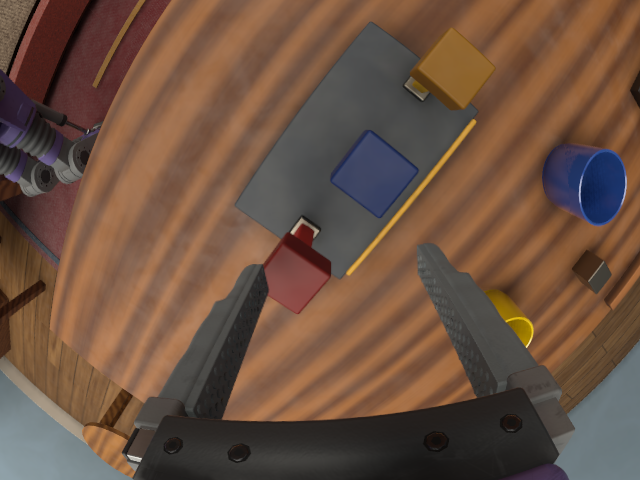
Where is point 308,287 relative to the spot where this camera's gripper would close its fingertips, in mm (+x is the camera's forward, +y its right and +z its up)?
(25, -18, -14)

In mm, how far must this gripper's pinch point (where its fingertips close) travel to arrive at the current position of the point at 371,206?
38

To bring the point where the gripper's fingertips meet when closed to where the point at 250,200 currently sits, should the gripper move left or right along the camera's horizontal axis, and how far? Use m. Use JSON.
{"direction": "left", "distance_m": 0.072}

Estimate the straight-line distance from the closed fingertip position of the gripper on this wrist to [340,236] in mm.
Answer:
116

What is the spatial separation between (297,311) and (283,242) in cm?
4.6

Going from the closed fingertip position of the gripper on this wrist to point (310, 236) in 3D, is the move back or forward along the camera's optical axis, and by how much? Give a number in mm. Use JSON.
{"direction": "forward", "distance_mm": 89}

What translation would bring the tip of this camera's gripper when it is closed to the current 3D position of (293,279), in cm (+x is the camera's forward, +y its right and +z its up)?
(2.3, -2.7, -0.9)

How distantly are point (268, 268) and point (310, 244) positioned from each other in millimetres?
60

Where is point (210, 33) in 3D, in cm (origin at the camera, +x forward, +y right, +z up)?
(25.1, -10.6, 19.9)

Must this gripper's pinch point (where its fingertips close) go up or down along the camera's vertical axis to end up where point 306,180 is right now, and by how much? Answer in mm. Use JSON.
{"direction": "up", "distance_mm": 65}

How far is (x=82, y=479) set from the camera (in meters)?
1.448

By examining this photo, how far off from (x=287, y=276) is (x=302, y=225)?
0.275 ft

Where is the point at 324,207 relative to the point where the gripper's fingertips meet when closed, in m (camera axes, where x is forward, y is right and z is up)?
(0.106, -0.007, 0.043)

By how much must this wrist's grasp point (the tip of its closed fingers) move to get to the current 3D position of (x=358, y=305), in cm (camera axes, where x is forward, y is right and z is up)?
(17.7, 3.1, -5.7)

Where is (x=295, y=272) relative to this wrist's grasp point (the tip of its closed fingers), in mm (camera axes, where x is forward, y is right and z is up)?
(21, -26, -4)

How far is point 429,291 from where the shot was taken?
0.141 metres

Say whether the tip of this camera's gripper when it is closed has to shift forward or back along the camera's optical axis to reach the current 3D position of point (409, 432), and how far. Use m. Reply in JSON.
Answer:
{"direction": "back", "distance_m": 0.117}

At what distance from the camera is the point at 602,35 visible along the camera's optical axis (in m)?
0.214

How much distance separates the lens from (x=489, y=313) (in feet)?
0.310

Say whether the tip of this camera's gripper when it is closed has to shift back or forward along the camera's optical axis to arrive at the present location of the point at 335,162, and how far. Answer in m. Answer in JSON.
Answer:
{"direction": "forward", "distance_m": 0.092}
